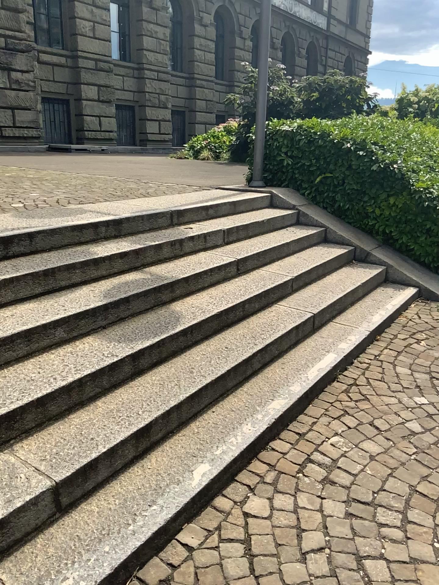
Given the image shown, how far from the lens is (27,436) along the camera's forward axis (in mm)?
1930

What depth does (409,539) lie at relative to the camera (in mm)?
1831

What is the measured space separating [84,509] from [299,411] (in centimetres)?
123

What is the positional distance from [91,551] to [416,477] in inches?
56.1

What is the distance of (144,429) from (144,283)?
44.4 inches

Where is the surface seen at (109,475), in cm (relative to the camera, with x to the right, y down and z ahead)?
(-42, 73, 189)

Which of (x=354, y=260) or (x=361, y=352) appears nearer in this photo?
(x=361, y=352)

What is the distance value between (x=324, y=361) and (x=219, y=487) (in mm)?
1282

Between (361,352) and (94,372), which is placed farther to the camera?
(361,352)

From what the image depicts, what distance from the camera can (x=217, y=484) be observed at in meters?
1.96

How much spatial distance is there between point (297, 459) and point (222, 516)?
1.67 ft

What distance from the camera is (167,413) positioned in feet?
6.97

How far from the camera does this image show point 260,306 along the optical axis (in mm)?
3316

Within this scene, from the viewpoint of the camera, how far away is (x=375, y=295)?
4.09m

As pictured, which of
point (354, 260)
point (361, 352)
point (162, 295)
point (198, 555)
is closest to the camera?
point (198, 555)

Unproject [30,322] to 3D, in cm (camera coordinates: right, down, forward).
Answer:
(-90, 17, 231)

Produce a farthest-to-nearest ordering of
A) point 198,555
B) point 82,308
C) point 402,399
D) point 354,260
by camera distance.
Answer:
point 354,260, point 402,399, point 82,308, point 198,555

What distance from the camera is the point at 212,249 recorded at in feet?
12.3

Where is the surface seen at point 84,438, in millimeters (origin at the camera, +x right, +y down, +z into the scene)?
(-536, 611, 1946)

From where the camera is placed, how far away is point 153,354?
2.48 metres

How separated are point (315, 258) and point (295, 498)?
97.5 inches

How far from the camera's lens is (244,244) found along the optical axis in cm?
400

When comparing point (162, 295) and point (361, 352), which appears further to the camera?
point (361, 352)
